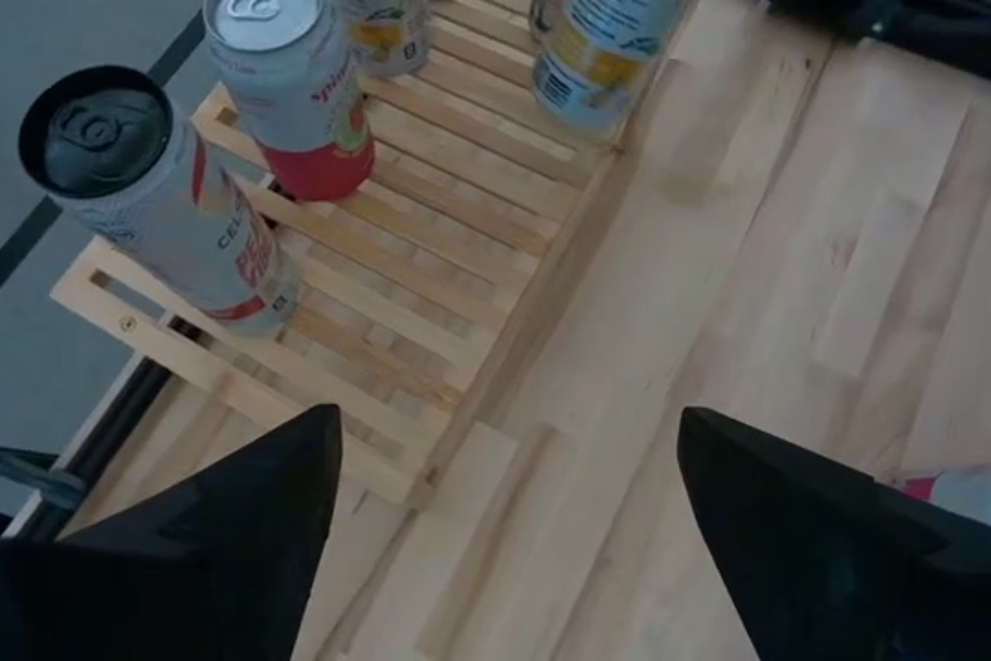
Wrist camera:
Q1. A vertical partition drawn in the image halfway between the red-and-white Spindrift can at pixel (x=296, y=92) and the black lid at pixel (x=100, y=133) splits the picture in two. Which part holds the red-and-white Spindrift can at pixel (x=296, y=92): right or left? Answer in JSON.
A1. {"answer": "right"}

Q2. After mirroring the image horizontally, which of the two has the larger x coordinate, the black lid at pixel (x=100, y=133) or the red-and-white Spindrift can at pixel (x=296, y=92)? Answer in JSON.
A2. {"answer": "the black lid"}

